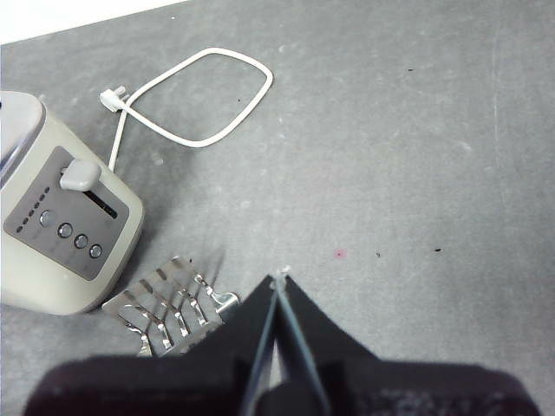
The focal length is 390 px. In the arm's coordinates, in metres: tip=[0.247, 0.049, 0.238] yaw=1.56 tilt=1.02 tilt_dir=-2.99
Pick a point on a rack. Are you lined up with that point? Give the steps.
Rack: at (169, 303)
Spot straight below the gripper: (354, 402)
Offset right in the image ≈ -0.168 m
Offset up in the image ≈ 0.090 m
Image right, in the arm's axes = (cos(yaw), sin(yaw)) = (cos(1.56), sin(1.56)) = (0.011, 1.000)
Image up, in the arm's axes = (-sin(yaw), cos(yaw)) = (-1.000, 0.011)
Move = offset right · image right + offset up · image up = -0.168 · (0.011, 1.000) + 0.090 · (-1.000, 0.011) = (-0.092, -0.167) m
New position = tip + move = (0.247, 0.049) + (-0.092, -0.167) = (0.155, -0.118) m
Distance to move = √((-0.092)² + (-0.167)²) = 0.191 m
Lined up (within 0.02 m)? 0.191 ≥ 0.02, so no
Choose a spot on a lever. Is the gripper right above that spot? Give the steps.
Lever: at (81, 175)
Spot straight below the gripper: (354, 402)
Offset right in the image ≈ -0.194 m
Offset up in the image ≈ 0.154 m
Image right, in the arm's axes = (cos(yaw), sin(yaw)) = (cos(1.56), sin(1.56)) = (0.011, 1.000)
Image up, in the arm's axes = (-sin(yaw), cos(yaw)) = (-1.000, 0.011)
Move = offset right · image right + offset up · image up = -0.194 · (0.011, 1.000) + 0.154 · (-1.000, 0.011) = (-0.156, -0.192) m
New position = tip + move = (0.247, 0.049) + (-0.156, -0.192) = (0.091, -0.143) m
Distance to move = √((-0.156)² + (-0.192)²) = 0.247 m
Lined up (within 0.02 m)? 0.247 ≥ 0.02, so no
